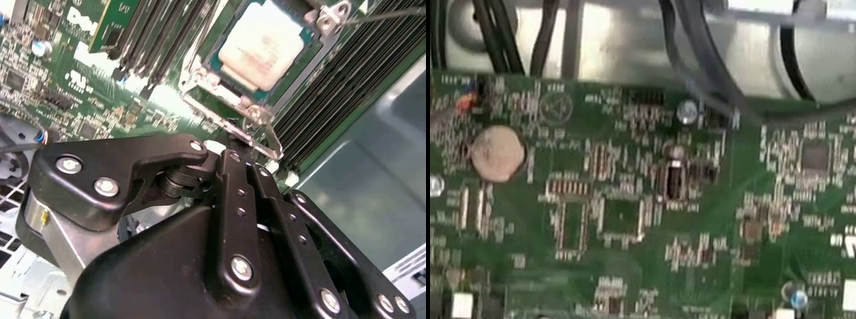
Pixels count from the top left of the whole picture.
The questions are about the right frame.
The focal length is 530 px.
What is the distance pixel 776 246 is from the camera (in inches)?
8.44

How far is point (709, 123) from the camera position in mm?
210

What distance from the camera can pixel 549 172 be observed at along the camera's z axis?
0.657 ft

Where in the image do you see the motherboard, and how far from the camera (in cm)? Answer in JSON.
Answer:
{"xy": [617, 214], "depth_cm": 20.5}

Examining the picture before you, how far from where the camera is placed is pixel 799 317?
20.2cm

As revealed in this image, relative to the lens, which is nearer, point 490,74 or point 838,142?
point 490,74

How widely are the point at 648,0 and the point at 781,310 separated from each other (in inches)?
5.12

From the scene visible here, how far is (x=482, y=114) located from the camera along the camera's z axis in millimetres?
196

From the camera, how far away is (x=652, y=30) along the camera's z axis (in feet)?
0.721

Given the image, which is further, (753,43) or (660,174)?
(753,43)

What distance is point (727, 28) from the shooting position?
0.737 feet

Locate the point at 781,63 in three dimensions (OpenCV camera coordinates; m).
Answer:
(0.057, -0.040, 0.228)

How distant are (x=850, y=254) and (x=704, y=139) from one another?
0.241 ft

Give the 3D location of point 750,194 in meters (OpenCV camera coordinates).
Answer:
(0.041, 0.013, 0.213)

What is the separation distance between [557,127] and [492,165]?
29mm

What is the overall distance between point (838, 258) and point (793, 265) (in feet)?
0.060

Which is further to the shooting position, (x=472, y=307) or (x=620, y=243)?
(x=620, y=243)

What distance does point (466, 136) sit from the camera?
19.5 centimetres
